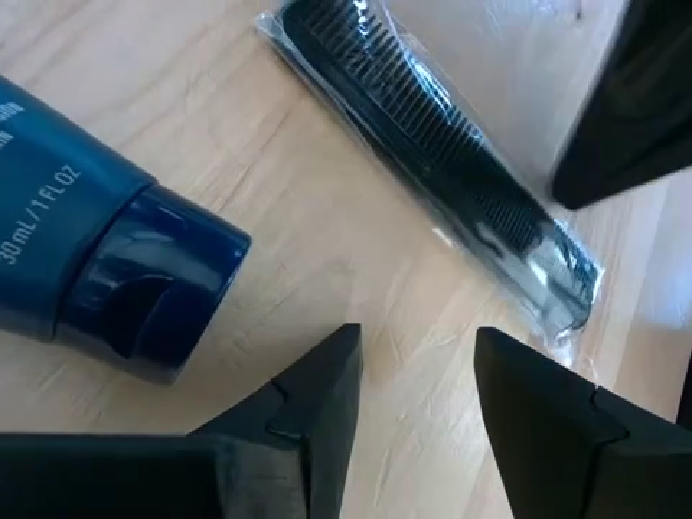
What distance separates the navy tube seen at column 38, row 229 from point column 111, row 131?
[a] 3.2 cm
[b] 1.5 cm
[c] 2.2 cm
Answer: [a] 3.2 cm
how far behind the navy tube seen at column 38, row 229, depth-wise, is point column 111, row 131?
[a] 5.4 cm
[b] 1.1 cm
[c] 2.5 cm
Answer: [c] 2.5 cm
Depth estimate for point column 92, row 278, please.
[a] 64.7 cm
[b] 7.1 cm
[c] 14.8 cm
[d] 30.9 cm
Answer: [b] 7.1 cm
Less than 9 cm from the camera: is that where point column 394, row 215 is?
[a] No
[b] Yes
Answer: [a] No
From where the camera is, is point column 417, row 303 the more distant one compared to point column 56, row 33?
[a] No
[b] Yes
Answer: [b] Yes
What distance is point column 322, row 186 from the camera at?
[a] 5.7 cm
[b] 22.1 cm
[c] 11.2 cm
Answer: [c] 11.2 cm
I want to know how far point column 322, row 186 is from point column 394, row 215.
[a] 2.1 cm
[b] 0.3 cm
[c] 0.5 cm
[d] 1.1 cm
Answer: [a] 2.1 cm
